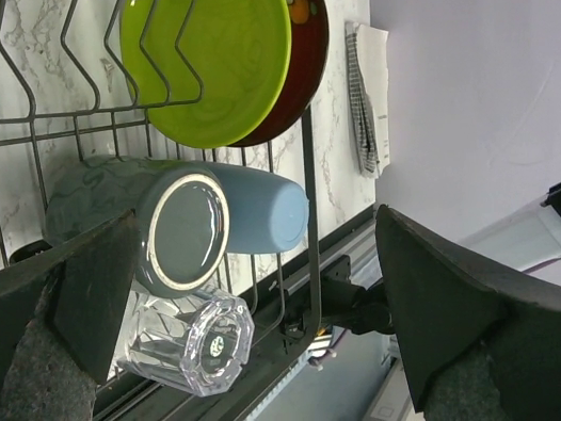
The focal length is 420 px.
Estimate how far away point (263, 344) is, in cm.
51.4
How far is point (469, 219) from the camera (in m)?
0.766
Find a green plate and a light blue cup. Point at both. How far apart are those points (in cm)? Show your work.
Green plate: at (235, 42), depth ≈ 28.4 cm
Light blue cup: at (268, 203), depth ≈ 29.6 cm
Difference across the image ≈ 11.3 cm
Depth difference = 29.6 − 28.4 = 1.2 cm
Total distance = √(difference across the image² + depth difference²) = √(11.3² + 1.2²) = 11.4 cm
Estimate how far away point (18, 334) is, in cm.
7.5
